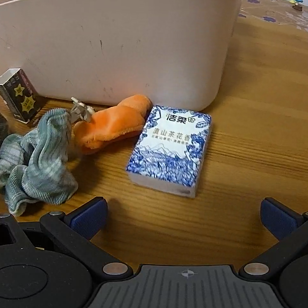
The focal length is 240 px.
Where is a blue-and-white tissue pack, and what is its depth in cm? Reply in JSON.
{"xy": [171, 150], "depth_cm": 15.7}
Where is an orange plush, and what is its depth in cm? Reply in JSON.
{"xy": [112, 124], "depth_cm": 15.8}
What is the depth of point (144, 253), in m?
0.135
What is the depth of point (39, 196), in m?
0.130
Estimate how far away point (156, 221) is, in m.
0.148
